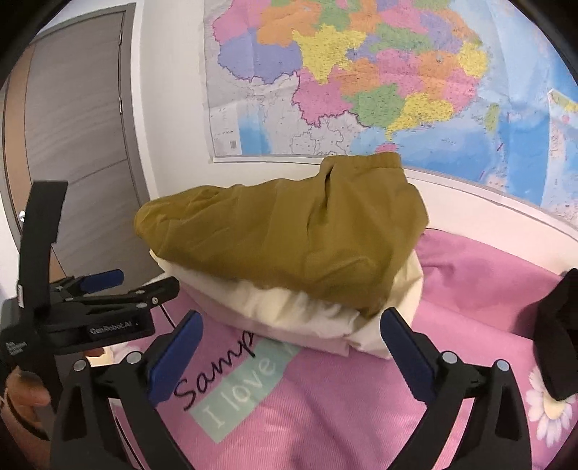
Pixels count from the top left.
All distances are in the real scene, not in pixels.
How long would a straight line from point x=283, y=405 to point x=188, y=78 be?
around 0.824 m

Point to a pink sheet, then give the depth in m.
x=451, y=275, 0.281 m

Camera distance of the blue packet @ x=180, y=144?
I'd need a view that shows the blue packet, and this one doesn't.

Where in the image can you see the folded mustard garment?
x=289, y=245

